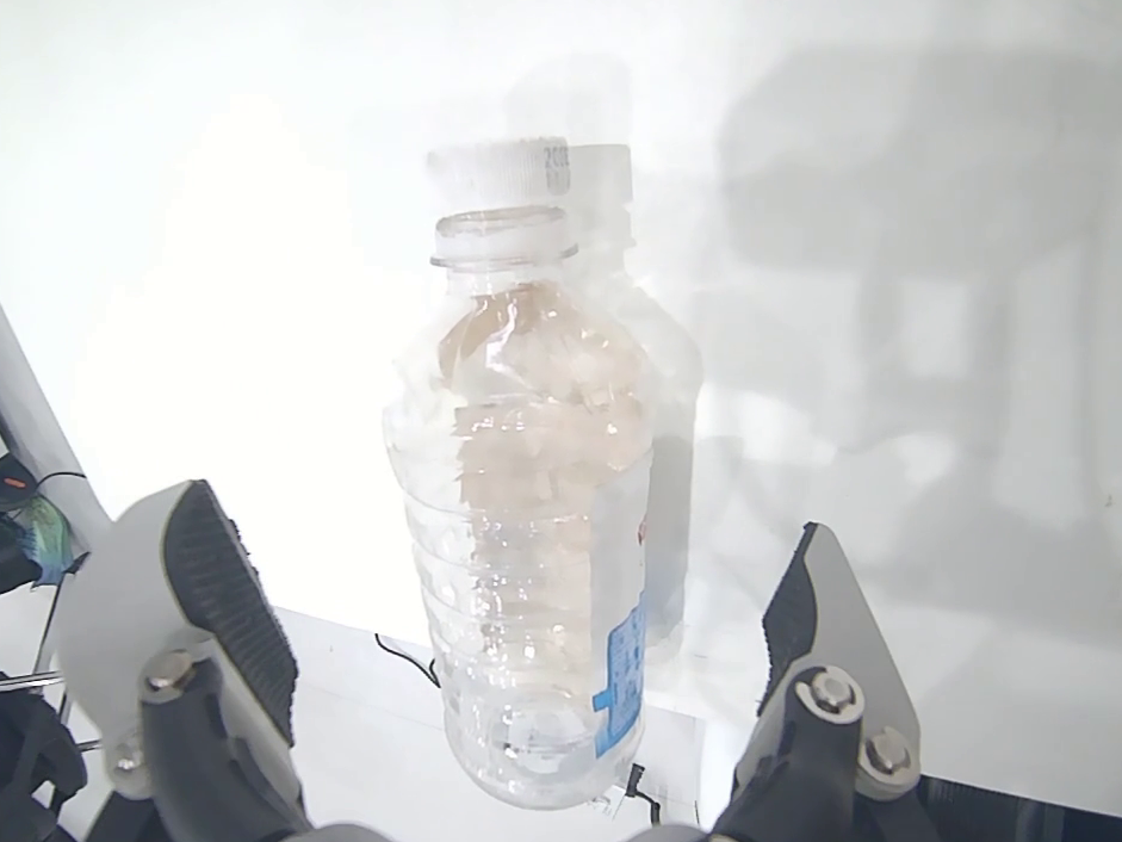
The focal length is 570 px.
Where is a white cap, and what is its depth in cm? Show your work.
Location: (495, 173)
Edge pixels: (496, 142), (502, 208)
Size in the image = √((502 − 496)² + (208 − 142)²) = 66 px
Real size ≈ 1.6 cm
Distance = focal length × real size / size in the image = 570 × 1.6 / 66 = 13.8 cm
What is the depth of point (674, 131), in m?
0.124
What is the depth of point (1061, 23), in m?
0.090
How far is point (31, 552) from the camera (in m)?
1.538
